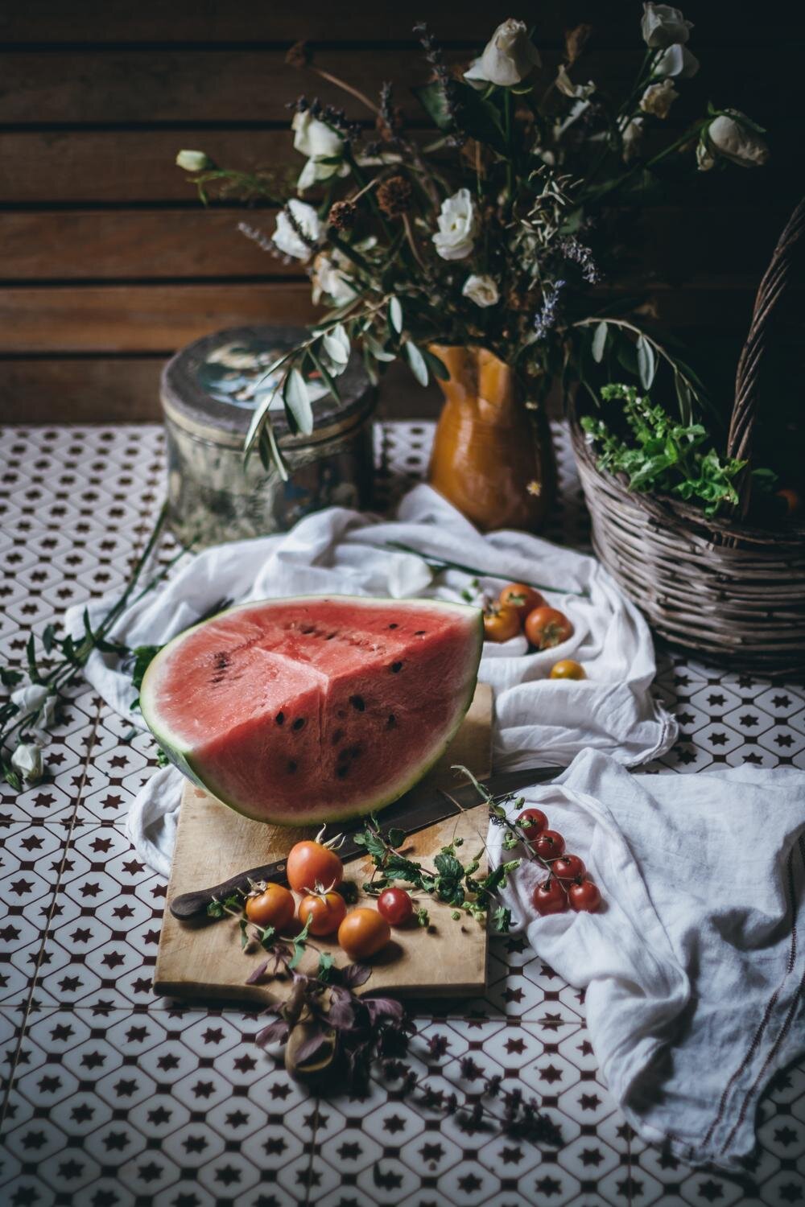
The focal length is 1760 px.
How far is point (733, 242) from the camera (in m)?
1.585
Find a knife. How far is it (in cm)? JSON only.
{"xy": [398, 817], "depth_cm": 127.4}
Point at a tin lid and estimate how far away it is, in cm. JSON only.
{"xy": [243, 384], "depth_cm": 150.3}
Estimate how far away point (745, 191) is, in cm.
156.0
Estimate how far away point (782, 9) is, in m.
1.480
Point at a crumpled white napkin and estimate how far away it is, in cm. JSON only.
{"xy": [394, 572], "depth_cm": 147.6}
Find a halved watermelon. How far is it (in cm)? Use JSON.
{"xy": [314, 702], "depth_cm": 126.3}
